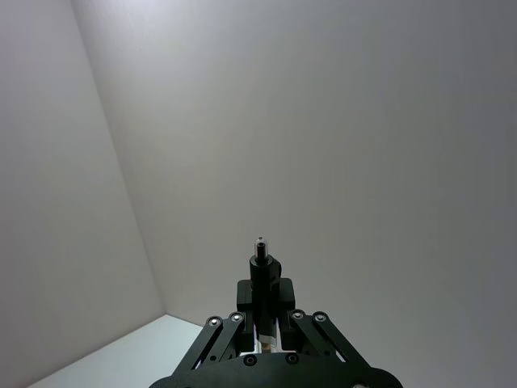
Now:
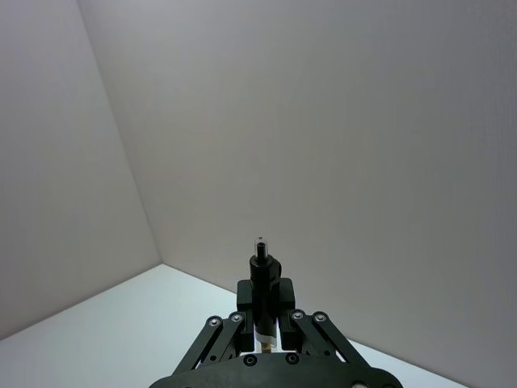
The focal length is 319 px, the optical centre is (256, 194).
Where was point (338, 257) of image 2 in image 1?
[316, 297]
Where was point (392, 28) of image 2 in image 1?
[334, 126]
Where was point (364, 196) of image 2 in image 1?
[330, 246]
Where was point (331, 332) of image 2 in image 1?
on the gripper
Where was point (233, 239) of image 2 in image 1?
[230, 287]
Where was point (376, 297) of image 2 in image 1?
[349, 330]
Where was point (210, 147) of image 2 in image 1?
[208, 208]
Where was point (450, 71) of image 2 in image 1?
[374, 156]
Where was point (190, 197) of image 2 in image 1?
[192, 251]
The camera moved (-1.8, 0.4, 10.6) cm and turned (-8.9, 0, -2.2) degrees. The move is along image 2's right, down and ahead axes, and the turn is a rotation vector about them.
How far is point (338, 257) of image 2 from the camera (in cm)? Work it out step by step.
Match in image 1: (316, 297)
Lens distortion: small
Without the rotation = (316, 297) rotated by (8.9, 0, 2.2) degrees = (311, 247)
Disparity in x = 311 - 338 = -27 px
Pixels from centre = 311 - 256 = 55 px
Depth = (focal length * move right - pixels from centre * move ahead) / disparity = (319 * (-1.8) - 55 * 10.6) / (-27) = (-574.2 - 583) / (-27) = -1157.2 / (-27) = 42.9 cm
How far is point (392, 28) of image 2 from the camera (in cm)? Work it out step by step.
Match in image 1: (334, 126)
Lens distortion: small
Without the rotation = (334, 126) rotated by (8.9, 0, 2.2) degrees = (341, 75)
Disparity in x = 341 - 392 = -51 px
Pixels from centre = 341 - 256 = 85 px
Depth = (focal length * move right - pixels from centre * move ahead) / disparity = (319 * (-1.8) - 85 * 10.6) / (-51) = (-574.2 - 901) / (-51) = -1475.2 / (-51) = 28.9 cm
